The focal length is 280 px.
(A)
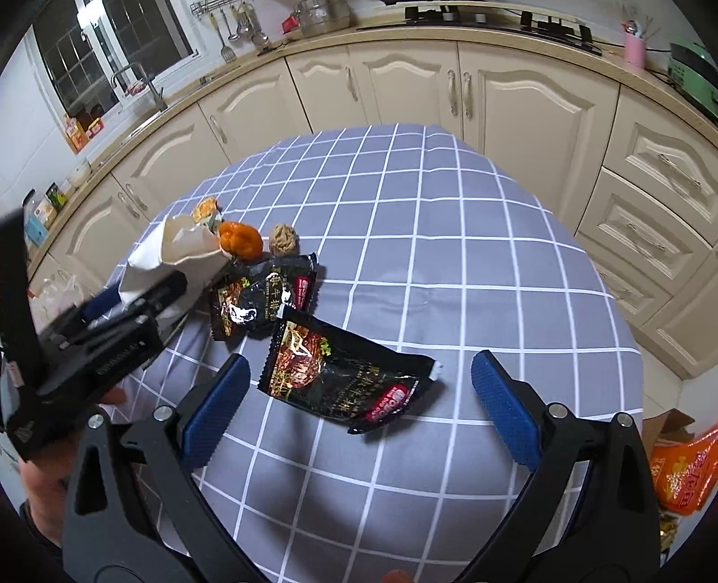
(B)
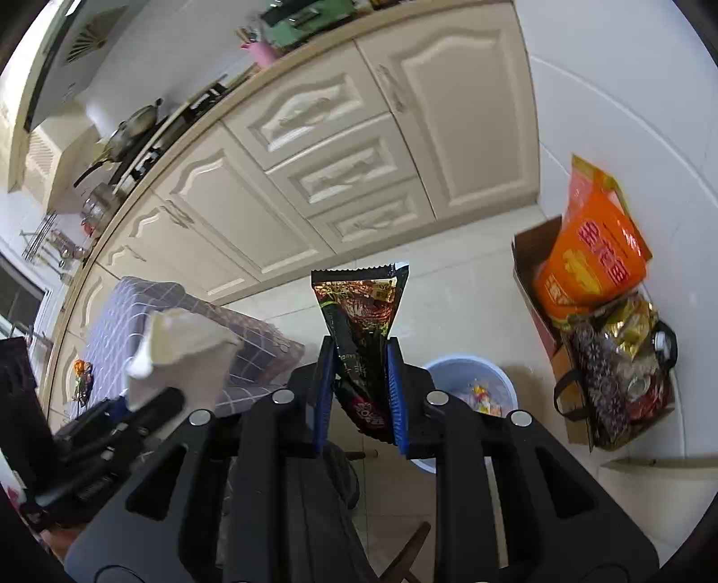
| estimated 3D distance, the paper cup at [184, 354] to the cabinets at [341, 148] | 705 mm. |
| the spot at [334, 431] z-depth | 797 mm. |
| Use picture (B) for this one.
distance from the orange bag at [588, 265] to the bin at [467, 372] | 378 mm. |
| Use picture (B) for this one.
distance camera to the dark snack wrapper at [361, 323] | 121 mm. |
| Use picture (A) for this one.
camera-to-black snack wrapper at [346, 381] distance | 123 mm. |
